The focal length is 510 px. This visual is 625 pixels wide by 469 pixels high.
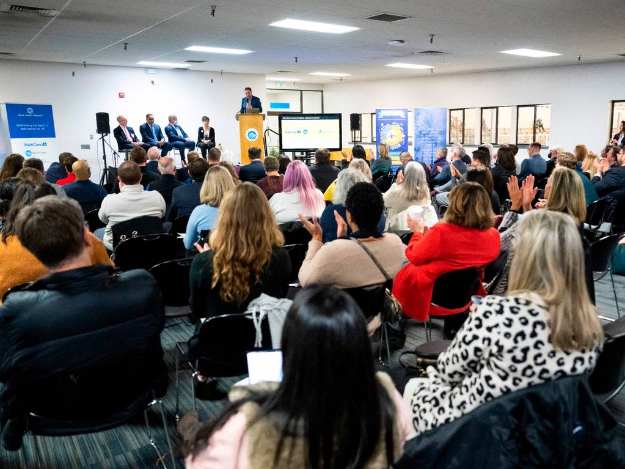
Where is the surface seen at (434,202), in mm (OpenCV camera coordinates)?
(1850, -493, 7769)

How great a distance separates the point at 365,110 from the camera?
65.9 feet

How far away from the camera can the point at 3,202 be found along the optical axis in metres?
3.68

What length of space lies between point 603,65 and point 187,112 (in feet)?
38.8

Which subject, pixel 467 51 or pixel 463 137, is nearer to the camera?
pixel 467 51

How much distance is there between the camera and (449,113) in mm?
17623

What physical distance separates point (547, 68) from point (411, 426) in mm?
15825

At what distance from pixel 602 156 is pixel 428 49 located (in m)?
4.32

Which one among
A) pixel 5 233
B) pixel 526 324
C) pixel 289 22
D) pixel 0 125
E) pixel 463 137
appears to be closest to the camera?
pixel 526 324

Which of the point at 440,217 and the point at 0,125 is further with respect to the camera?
the point at 0,125

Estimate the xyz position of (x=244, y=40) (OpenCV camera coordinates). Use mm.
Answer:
(-1292, -3697, 9839)

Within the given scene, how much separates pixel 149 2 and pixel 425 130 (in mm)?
9342

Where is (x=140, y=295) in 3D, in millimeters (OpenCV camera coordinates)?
(-693, 247, 2092)

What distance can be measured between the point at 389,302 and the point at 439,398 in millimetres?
1481

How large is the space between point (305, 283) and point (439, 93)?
1625 centimetres

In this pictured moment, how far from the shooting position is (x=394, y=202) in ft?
16.6

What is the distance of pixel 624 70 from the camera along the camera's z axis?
13.3m

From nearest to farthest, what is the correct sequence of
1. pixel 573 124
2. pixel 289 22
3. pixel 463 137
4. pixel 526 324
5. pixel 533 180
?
pixel 526 324 → pixel 533 180 → pixel 289 22 → pixel 573 124 → pixel 463 137

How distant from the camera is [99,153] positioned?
14.4 metres

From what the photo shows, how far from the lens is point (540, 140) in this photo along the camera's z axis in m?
15.8

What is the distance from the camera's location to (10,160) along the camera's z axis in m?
5.48

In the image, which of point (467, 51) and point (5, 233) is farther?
point (467, 51)

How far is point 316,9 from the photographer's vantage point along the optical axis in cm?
712
